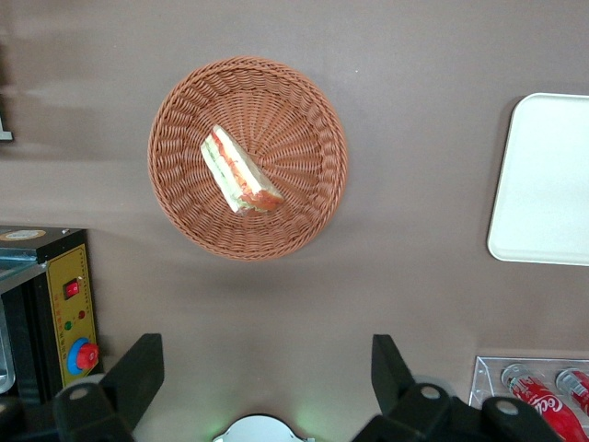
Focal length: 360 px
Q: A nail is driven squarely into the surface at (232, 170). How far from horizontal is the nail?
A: 48°
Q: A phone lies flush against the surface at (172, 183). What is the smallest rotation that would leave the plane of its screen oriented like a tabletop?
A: 55°
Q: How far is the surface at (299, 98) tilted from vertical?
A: 33°
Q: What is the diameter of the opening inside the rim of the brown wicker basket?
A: 0.27 metres
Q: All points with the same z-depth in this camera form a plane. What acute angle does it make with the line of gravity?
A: 77°
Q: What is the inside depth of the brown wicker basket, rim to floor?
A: 0.04 metres
